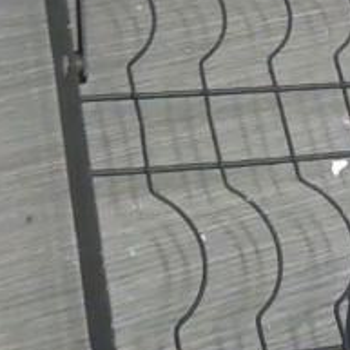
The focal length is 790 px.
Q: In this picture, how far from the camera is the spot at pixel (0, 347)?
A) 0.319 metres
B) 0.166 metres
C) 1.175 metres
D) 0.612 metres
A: A
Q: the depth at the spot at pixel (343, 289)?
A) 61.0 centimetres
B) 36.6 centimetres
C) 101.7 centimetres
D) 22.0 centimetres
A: B
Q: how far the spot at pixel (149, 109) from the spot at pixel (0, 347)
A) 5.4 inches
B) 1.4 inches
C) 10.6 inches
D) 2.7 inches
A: A
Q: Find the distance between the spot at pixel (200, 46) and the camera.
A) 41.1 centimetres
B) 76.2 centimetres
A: A
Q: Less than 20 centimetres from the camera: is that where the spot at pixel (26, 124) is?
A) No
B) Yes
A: A
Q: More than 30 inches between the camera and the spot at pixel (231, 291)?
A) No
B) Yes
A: A
